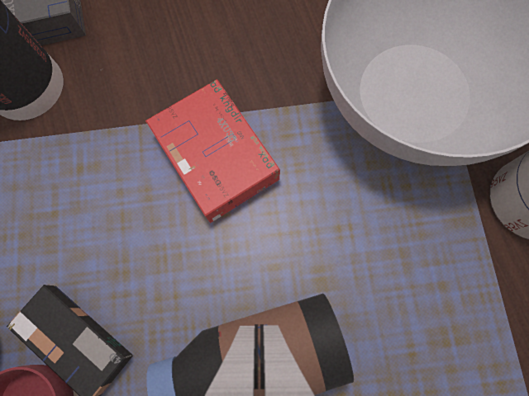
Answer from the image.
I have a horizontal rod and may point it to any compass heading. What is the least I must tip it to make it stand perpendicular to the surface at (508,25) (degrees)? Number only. 26
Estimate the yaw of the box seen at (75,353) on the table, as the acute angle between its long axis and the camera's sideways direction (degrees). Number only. 38
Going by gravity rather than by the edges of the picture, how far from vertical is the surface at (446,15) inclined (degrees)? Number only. 41
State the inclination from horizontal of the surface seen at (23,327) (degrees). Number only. 0
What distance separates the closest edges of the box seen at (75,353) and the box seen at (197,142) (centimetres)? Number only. 8.9
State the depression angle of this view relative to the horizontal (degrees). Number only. 75
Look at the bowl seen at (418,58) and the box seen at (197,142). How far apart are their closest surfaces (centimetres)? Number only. 4.8
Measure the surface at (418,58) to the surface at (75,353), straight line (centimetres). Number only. 28.6
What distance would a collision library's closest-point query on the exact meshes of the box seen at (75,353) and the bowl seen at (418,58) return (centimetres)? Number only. 18.1
